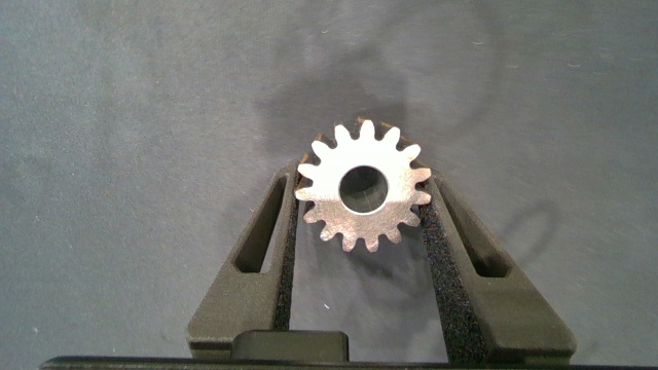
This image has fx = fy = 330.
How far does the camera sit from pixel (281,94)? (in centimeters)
13.6 cm

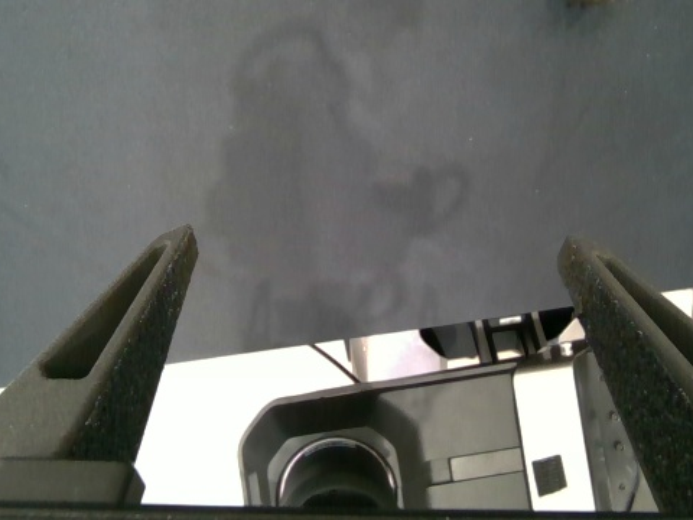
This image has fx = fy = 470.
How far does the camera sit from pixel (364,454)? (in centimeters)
35.5 cm

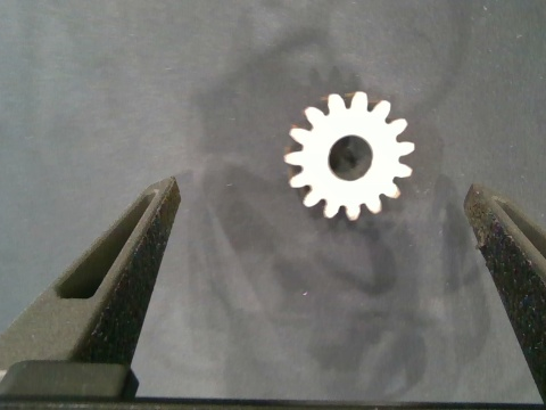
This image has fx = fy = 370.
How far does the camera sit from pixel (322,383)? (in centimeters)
17.5 cm

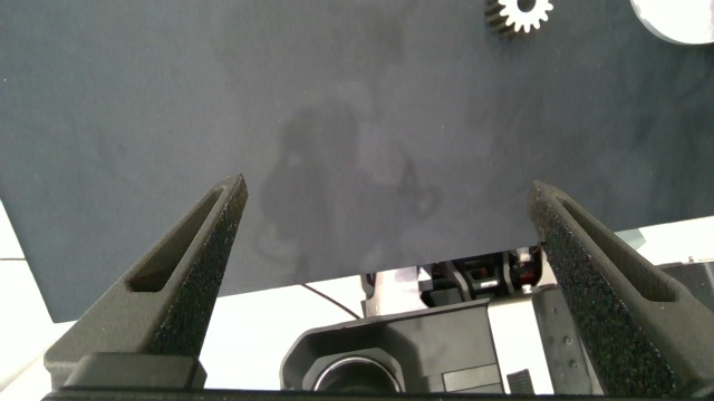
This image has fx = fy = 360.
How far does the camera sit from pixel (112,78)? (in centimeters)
27.2 cm

